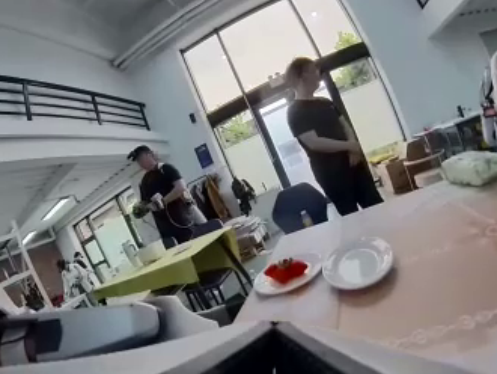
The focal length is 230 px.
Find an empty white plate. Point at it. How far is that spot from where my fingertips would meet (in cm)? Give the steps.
Where the fingertips would meet: pixel (262, 311), depth ~ 10.7 cm
Empty white plate: pixel (359, 263), depth ~ 37.5 cm
Forward = object depth - fingertip depth = 37.5 - 10.7 = 26.8 cm
Right of the fingertips ~ 15.1 cm
Down from the fingertips ~ 4.9 cm
Distance = sqrt(forward**2 + right**2 + down**2) = sqrt(26.8**2 + 15.1**2 + 4.9**2) = 31.1 cm
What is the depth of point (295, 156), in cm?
429.1
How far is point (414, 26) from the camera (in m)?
3.249
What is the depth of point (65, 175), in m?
2.762
